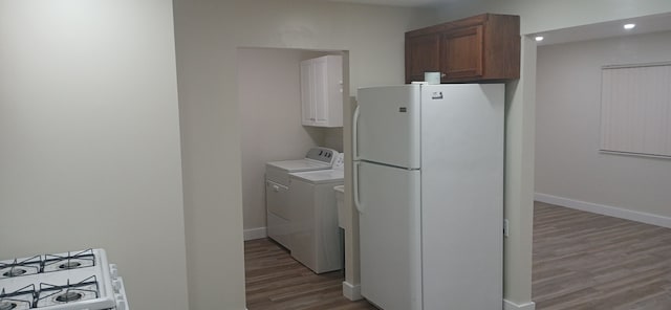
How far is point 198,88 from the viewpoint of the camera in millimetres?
3371

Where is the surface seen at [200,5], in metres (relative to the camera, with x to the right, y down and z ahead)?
(-0.88, -0.97, 3.31)

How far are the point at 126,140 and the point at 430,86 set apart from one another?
1.79 meters

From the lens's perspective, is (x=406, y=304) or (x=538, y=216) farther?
(x=538, y=216)

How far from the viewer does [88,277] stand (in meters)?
2.15

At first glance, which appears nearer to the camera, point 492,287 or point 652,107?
point 492,287

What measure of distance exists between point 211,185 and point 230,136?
14.2 inches

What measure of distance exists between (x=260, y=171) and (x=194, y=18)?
2815 mm

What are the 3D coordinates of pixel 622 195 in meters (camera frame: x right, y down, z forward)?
(3.68, 0.52, 6.54)

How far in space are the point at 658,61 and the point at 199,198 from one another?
5487 millimetres

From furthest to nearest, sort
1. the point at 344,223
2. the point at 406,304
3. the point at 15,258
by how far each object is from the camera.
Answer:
the point at 344,223 > the point at 406,304 > the point at 15,258

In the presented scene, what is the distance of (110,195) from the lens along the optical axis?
8.74 feet

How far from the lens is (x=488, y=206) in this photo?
3.47 metres

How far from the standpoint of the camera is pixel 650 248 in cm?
531

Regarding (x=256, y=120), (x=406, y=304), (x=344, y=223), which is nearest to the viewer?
(x=406, y=304)

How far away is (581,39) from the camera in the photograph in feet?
21.2

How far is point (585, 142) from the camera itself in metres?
6.95

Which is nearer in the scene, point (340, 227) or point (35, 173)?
point (35, 173)

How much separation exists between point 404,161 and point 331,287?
5.44 ft

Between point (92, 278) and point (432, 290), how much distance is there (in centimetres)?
208

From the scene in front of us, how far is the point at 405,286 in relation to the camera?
3.38 m

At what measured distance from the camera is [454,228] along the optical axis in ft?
11.0

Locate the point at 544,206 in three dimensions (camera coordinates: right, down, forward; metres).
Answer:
(3.03, 0.75, 7.38)
